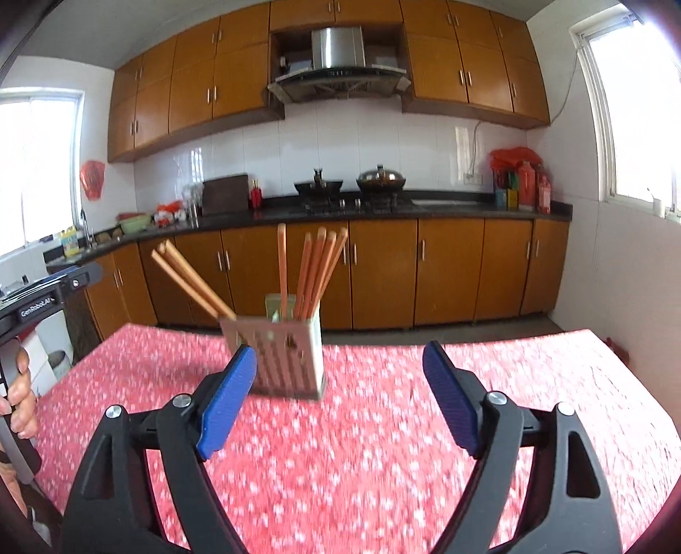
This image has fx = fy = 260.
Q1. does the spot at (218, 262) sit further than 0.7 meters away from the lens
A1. Yep.

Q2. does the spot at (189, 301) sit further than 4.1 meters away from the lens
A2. Nope.

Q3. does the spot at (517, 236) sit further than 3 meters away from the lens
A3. Nope.

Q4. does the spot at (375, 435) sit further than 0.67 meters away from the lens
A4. Nope.

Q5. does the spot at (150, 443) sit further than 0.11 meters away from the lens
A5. Nope.

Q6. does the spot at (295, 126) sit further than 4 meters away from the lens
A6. Nope.

